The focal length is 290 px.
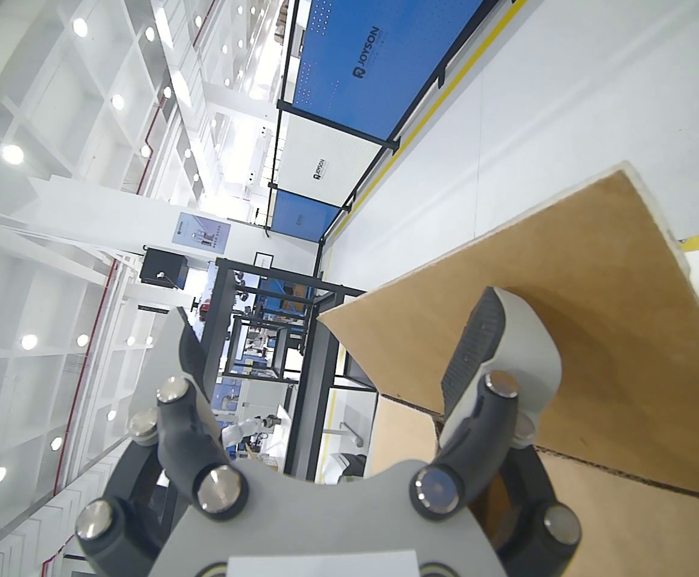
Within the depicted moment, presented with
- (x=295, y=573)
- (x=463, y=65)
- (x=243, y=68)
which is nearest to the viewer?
(x=295, y=573)

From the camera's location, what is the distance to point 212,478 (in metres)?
0.055

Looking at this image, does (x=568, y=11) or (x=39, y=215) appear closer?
(x=568, y=11)

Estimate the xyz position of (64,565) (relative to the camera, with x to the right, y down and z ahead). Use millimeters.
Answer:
(-3372, 3297, 3008)

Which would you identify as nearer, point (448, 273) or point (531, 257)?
point (531, 257)

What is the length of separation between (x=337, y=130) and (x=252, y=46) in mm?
4412

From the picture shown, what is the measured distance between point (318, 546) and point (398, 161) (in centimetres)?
294.1

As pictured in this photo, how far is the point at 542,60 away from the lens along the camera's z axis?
1.217 metres

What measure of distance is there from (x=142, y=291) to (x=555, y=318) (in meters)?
5.606

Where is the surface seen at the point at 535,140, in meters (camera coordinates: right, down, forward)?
(0.785, -0.619, 1.196)

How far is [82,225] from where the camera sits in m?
3.071

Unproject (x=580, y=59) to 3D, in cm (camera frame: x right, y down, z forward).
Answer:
(89.8, -88.1, 102.9)

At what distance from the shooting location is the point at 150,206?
3268mm

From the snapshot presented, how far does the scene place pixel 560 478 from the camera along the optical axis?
0.475ft

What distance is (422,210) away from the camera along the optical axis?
2.068 metres

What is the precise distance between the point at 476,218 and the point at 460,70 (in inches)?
48.12

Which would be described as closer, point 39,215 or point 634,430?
point 634,430

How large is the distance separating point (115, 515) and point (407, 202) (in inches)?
94.81

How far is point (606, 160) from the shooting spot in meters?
0.895

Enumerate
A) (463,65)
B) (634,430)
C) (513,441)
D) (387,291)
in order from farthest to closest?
(463,65), (387,291), (634,430), (513,441)

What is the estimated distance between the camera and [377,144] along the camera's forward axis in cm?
284.2

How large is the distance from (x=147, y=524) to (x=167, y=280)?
377.6 cm

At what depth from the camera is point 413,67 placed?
80.70 inches
